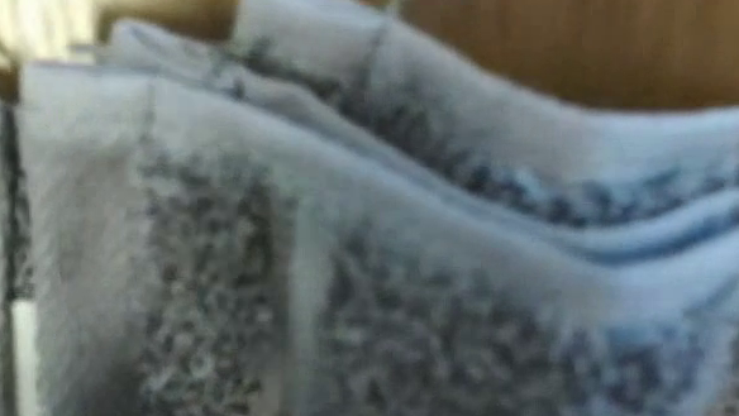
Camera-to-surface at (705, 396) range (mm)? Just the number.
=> 117
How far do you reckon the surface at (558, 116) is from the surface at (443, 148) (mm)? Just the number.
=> 14
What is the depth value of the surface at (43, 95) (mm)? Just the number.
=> 109
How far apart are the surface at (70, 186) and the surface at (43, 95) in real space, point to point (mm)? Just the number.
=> 12
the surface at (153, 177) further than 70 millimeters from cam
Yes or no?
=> Yes.
